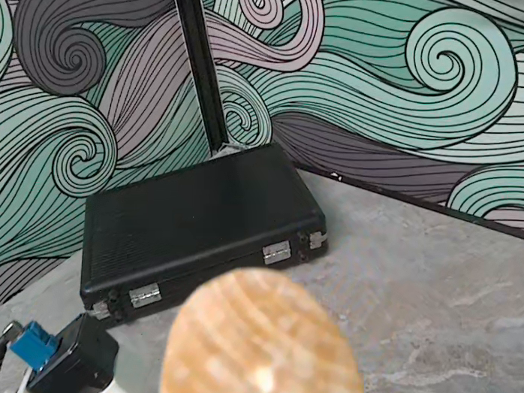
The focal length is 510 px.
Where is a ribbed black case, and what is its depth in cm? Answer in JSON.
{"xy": [226, 214], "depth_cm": 66.2}
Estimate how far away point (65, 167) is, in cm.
77.2
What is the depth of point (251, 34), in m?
0.841
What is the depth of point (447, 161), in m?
0.696
